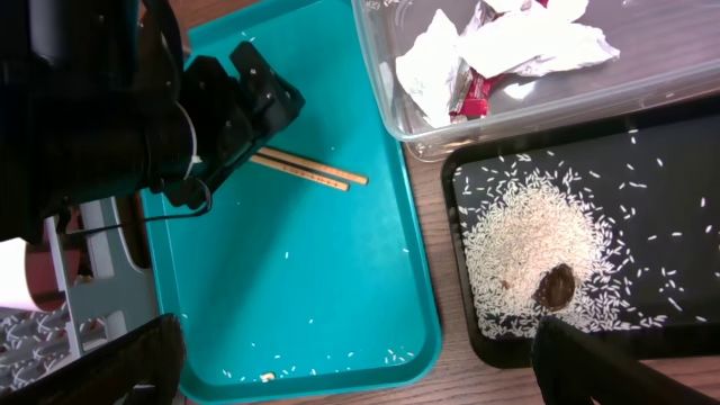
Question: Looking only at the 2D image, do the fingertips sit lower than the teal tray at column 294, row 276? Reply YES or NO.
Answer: YES

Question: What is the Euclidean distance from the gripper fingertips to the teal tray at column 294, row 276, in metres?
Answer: 0.302

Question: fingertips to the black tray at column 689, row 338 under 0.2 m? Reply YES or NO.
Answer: NO

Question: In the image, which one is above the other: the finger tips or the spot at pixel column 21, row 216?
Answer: the spot at pixel column 21, row 216

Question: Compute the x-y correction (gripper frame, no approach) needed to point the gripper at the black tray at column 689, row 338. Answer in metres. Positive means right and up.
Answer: (0.268, -0.152)

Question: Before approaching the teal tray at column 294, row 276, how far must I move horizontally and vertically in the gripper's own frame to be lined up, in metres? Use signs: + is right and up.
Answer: (-0.068, -0.161)

